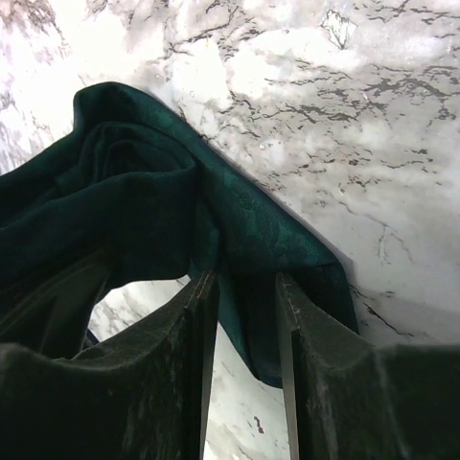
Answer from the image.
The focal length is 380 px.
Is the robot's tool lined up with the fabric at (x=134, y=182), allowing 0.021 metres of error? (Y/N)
N
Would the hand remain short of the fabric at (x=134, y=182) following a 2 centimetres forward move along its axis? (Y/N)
Y
